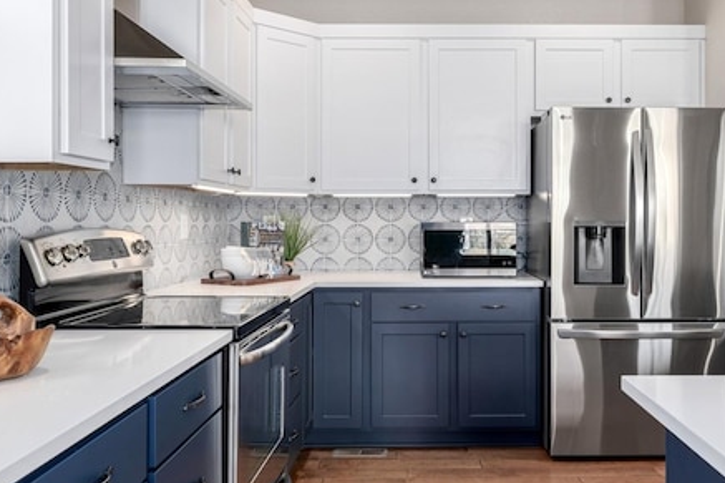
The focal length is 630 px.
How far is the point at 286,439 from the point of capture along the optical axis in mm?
2701

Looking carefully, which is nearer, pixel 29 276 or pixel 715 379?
pixel 715 379

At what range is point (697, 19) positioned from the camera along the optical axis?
3.55m

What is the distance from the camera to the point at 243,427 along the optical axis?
2.02 meters

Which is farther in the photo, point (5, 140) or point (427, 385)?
point (427, 385)

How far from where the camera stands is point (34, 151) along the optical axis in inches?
64.6

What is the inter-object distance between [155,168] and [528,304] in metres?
1.94

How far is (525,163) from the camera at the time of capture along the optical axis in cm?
356

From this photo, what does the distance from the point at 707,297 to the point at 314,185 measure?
221 centimetres

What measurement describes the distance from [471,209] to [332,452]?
64.5 inches

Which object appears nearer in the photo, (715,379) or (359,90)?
(715,379)

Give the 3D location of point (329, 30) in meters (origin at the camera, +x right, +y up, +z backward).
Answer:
(-0.19, 1.22, -3.63)

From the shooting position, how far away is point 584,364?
124 inches

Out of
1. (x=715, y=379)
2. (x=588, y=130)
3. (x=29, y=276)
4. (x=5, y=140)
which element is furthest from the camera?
(x=588, y=130)

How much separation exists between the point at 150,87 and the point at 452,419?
86.6 inches

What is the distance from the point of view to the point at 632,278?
3.11 meters

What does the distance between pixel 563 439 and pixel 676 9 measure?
2730 mm

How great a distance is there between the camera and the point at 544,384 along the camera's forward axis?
3.28 meters

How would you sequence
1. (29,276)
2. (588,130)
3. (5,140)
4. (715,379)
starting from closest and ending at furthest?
(715,379) → (5,140) → (29,276) → (588,130)

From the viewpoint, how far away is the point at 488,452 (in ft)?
10.9

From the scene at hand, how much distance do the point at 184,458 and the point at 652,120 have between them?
2654 mm

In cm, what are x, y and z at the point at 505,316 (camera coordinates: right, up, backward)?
(76, -40, -330)

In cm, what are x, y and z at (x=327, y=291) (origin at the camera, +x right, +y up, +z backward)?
(-18, -26, -337)
